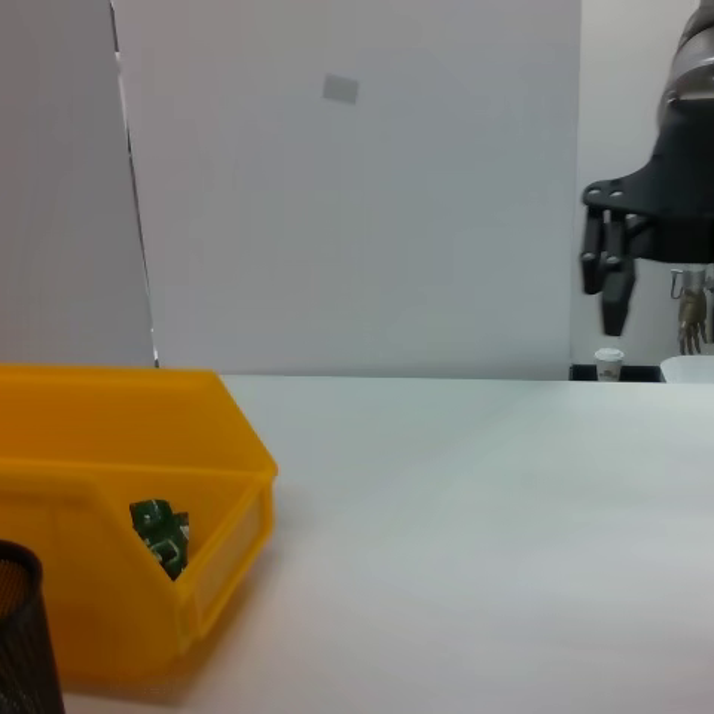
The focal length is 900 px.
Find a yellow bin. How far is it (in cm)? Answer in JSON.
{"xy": [33, 457], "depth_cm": 55.5}
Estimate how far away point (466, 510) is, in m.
0.603
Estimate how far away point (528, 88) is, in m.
0.768
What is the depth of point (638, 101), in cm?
215.1
